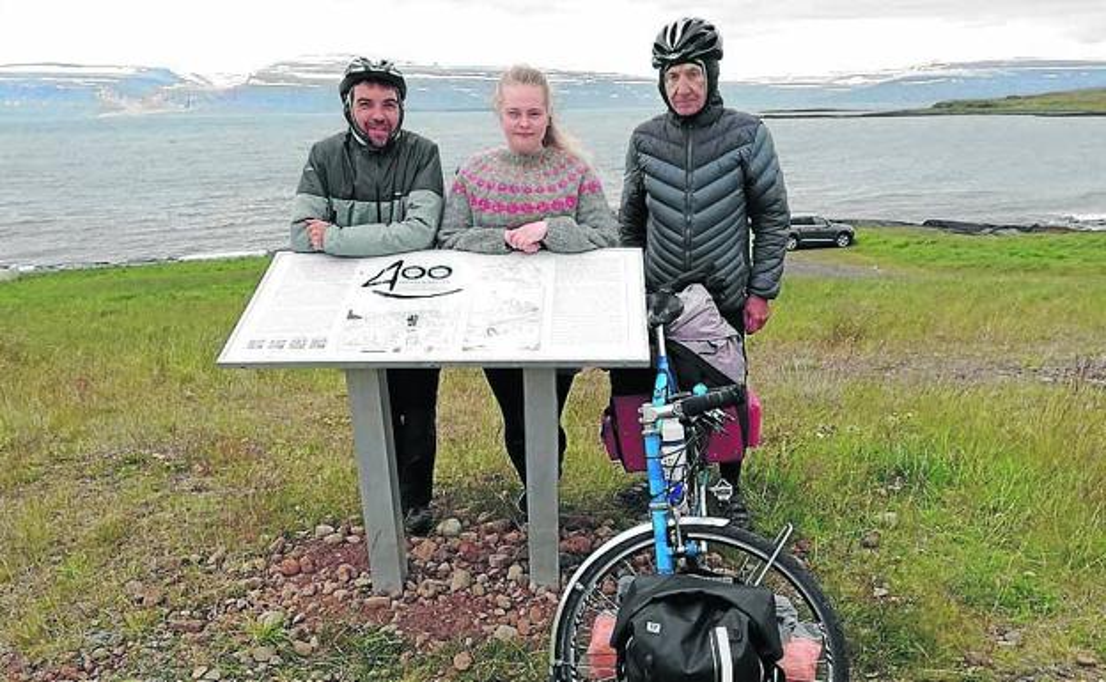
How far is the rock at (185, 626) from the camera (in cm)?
444.9
